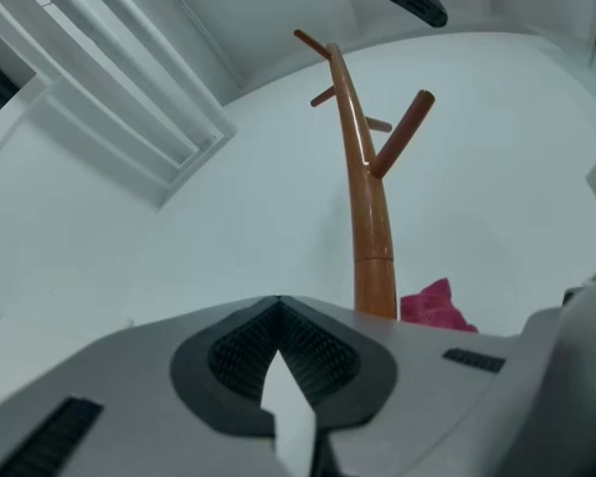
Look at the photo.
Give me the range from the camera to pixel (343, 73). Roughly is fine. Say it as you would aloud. Twenty-two centimetres.
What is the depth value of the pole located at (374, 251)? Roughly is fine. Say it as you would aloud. Fifteen centimetres.
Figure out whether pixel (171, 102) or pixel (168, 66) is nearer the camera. Pixel (168, 66).
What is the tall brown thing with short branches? It looks like a coat stand.
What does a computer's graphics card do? It processes and produces the images shown on the screen.
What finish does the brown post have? Smooth and glossy.
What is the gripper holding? It doesn't appear to be holding anything.
